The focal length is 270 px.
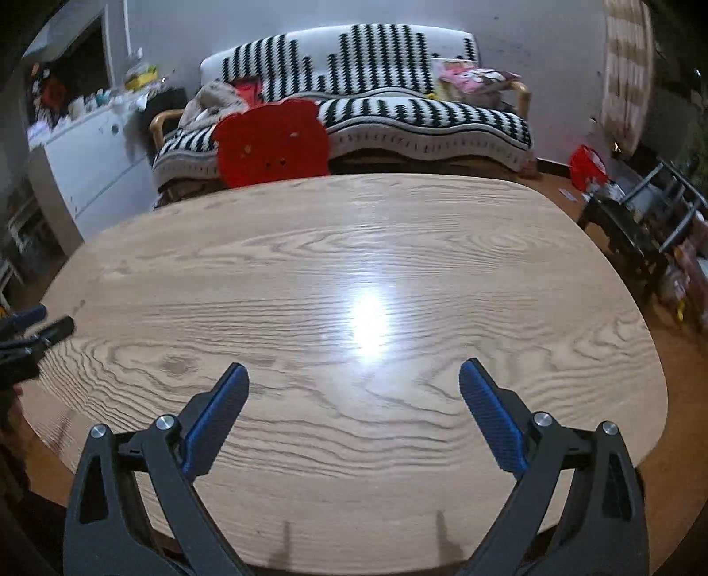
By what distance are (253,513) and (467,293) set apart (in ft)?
0.91

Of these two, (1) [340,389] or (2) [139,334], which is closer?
(1) [340,389]

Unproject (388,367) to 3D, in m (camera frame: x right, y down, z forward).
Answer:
(0.027, 0.063, 0.217)

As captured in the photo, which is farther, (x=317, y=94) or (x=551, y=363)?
(x=317, y=94)

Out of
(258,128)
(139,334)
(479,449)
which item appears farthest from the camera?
(258,128)

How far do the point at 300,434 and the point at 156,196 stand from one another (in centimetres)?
196.4

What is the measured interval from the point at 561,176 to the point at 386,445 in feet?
7.74

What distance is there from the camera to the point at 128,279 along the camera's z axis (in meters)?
0.32

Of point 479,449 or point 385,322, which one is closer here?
point 479,449

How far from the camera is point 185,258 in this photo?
13.33 inches

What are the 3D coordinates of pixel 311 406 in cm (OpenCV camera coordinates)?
(-3.4, 9.0, 19.7)

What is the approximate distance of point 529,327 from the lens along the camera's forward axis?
0.752ft

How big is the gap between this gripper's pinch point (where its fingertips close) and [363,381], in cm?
8.9

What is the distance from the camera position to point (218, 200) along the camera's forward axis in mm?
454

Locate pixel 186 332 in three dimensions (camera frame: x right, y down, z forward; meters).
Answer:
(-0.183, 0.045, 0.250)

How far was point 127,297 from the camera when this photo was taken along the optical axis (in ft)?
0.96

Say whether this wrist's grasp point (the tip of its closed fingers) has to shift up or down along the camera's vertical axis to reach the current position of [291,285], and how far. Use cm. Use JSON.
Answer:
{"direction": "up", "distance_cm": 4.2}

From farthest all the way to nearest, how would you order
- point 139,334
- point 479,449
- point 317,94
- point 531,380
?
1. point 317,94
2. point 139,334
3. point 531,380
4. point 479,449

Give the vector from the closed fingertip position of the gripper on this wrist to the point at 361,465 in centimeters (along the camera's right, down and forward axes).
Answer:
(0.3, 8.7, 3.3)

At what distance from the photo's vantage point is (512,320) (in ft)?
0.78

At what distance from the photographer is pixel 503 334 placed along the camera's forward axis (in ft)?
0.75

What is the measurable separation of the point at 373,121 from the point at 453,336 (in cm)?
86.6

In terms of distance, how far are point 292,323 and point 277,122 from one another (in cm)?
68.2

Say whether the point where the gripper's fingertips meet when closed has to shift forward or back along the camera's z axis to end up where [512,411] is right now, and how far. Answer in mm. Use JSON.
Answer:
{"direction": "back", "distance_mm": 57}

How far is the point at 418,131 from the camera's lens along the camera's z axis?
2.713 ft

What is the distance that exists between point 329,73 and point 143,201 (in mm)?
1367

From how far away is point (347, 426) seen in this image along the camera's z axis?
0.607 ft
